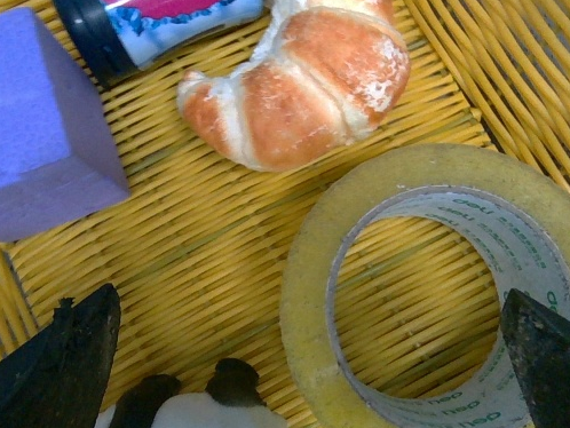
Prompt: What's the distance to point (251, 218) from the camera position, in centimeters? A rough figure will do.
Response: 20

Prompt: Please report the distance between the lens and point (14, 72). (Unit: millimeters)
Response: 143

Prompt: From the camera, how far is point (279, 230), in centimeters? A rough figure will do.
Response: 20

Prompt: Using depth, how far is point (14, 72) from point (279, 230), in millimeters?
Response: 116

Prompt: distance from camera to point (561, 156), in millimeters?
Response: 192

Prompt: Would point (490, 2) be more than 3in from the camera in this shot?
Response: Yes.

